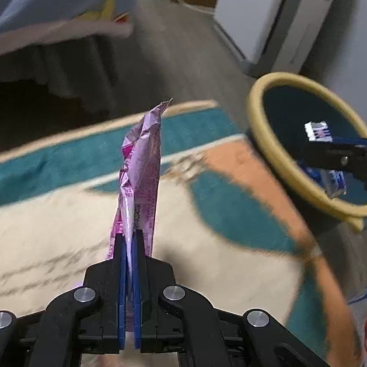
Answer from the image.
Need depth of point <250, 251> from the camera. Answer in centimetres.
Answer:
The camera is 25.3 cm from point <250, 251>.
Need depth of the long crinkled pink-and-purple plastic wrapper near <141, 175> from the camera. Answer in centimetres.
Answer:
The camera is 12.6 cm from the long crinkled pink-and-purple plastic wrapper near <141, 175>.
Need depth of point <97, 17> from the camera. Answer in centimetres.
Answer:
The camera is 29.6 cm from point <97, 17>.
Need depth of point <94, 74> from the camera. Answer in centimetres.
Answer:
The camera is 45.8 cm from point <94, 74>.
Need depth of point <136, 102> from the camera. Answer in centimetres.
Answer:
The camera is 66.3 cm from point <136, 102>.
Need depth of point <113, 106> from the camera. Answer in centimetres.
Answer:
The camera is 57.6 cm from point <113, 106>.
